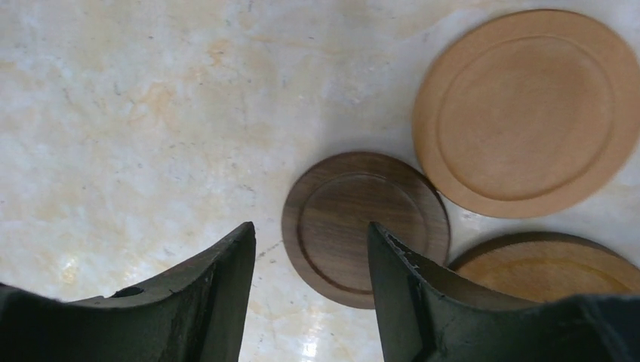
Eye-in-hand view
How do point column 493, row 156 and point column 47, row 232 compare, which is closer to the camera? Point column 493, row 156
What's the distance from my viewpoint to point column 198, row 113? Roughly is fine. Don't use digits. One hundred eighty-five millimetres
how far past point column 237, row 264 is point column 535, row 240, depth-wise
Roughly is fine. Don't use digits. Thirty-nine millimetres
